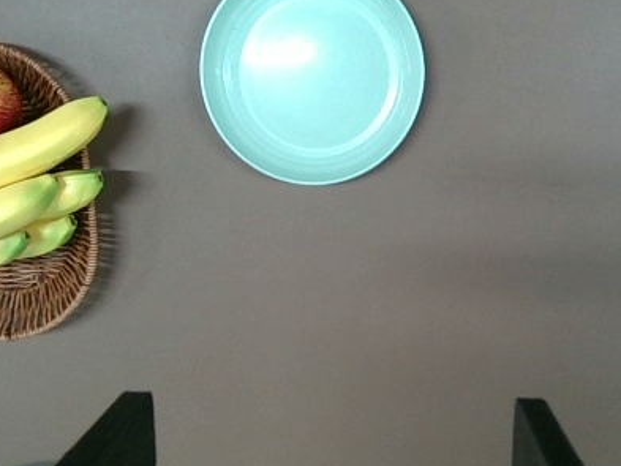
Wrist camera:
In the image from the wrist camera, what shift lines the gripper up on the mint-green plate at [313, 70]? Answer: 4.5cm left / 14.6cm up
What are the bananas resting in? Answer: The bananas are resting in a brown wicker basket.
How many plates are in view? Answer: There is one plate in view.
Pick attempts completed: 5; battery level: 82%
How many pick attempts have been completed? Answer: 5 pick attempts have been completed.
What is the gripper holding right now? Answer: The gripper is not holding anything.
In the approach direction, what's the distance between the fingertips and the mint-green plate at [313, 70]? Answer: 40.9cm
